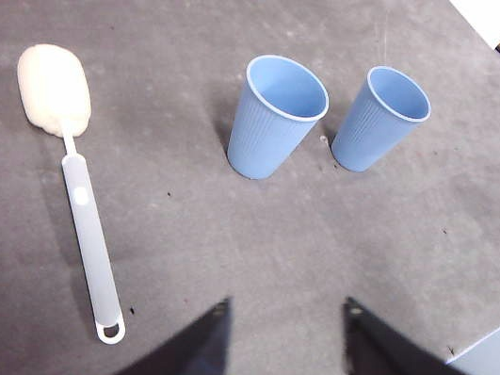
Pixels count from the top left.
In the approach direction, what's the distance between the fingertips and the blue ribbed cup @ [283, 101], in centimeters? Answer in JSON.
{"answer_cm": 36.0}
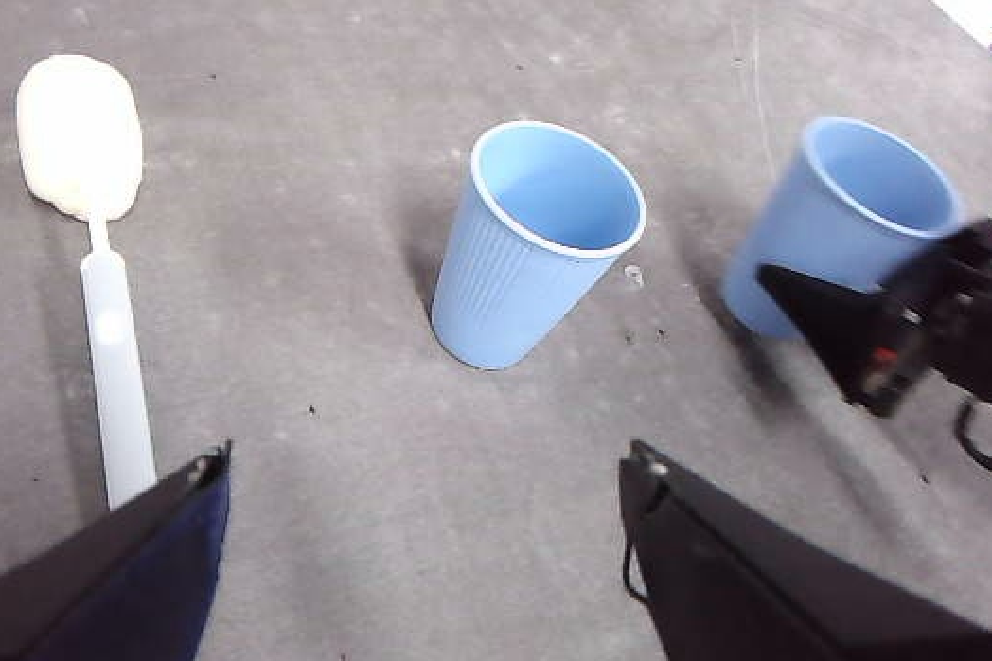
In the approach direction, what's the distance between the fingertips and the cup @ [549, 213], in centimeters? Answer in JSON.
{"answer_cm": 31.4}
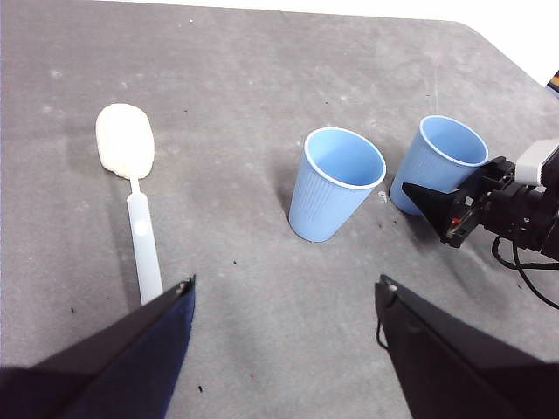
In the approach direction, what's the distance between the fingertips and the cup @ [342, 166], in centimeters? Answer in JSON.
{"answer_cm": 31.3}
